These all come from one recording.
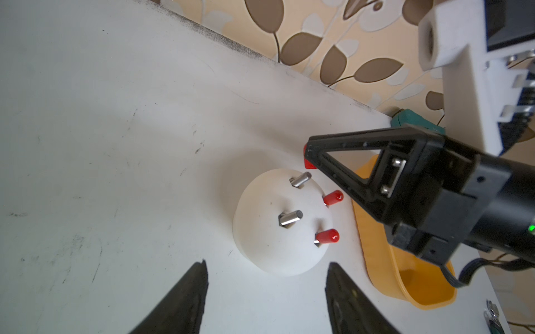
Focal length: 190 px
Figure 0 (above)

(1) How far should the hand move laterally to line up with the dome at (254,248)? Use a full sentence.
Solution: The horizontal offset in the image from the tool tip to the dome at (254,248) is 1.3 cm left.
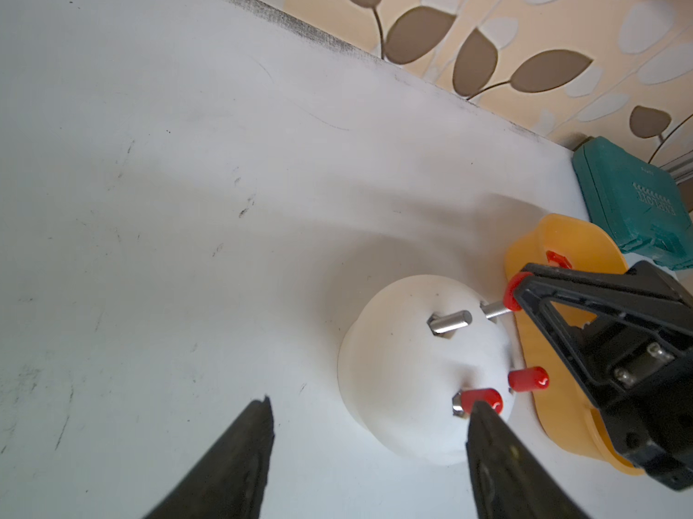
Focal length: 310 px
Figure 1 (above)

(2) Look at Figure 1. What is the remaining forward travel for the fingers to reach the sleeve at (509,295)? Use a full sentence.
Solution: Along the gripper's pointing direction, the sleeve at (509,295) lies ahead of the fingertips by 9.2 cm.
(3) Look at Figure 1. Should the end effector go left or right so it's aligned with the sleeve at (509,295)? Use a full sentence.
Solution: To reach the sleeve at (509,295), the hand has to go right.
